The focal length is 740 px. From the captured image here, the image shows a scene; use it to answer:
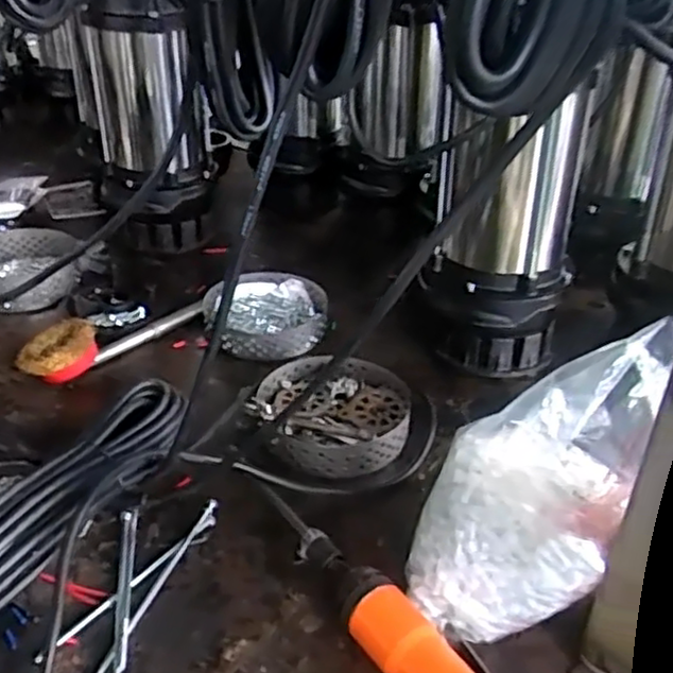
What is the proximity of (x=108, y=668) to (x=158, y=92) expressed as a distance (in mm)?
635

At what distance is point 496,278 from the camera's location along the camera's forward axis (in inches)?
26.81

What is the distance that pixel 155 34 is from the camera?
80.7 centimetres

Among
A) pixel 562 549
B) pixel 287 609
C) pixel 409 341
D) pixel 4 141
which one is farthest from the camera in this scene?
pixel 4 141

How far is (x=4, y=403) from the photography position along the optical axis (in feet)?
2.227

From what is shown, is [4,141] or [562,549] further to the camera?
[4,141]

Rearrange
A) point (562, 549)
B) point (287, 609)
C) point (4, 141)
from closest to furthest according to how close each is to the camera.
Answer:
1. point (562, 549)
2. point (287, 609)
3. point (4, 141)

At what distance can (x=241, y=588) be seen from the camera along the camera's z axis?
0.512 meters

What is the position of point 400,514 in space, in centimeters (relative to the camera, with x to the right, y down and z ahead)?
(5.2, 14.4, 59.9)

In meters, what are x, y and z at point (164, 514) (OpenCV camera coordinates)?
(-0.136, 0.140, 0.578)

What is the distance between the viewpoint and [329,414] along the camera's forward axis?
2.143 ft

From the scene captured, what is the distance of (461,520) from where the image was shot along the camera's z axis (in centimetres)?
45.8

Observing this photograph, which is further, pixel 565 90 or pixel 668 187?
pixel 668 187

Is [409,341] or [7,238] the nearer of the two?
[409,341]

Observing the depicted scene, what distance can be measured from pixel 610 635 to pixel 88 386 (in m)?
0.492

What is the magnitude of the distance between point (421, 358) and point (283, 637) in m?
0.348

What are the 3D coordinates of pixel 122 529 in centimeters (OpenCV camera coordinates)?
(-16.0, 14.4, 54.6)

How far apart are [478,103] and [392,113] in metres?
0.705

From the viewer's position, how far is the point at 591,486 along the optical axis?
48.4cm

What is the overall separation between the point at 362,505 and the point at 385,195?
1.575 ft

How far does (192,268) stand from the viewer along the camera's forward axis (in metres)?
0.940

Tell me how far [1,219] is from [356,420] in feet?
1.964

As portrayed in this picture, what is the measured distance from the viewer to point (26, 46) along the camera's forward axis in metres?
1.387
